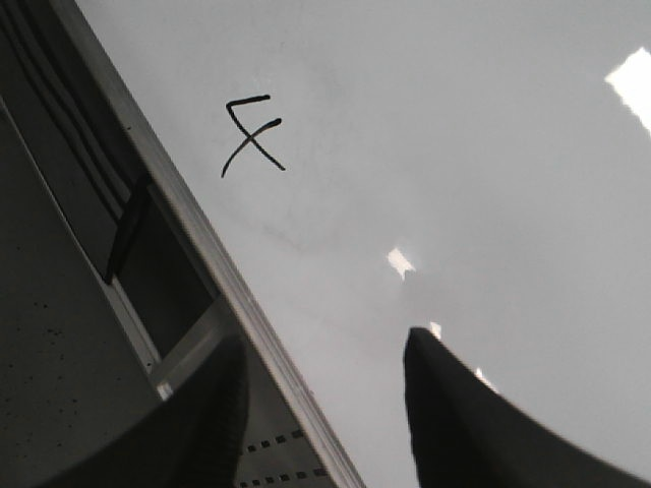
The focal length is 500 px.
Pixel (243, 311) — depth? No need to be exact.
around 14 in

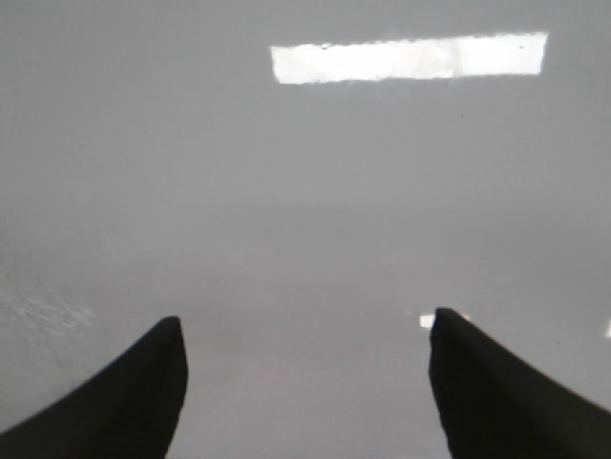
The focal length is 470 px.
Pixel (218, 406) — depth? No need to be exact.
around 12 in

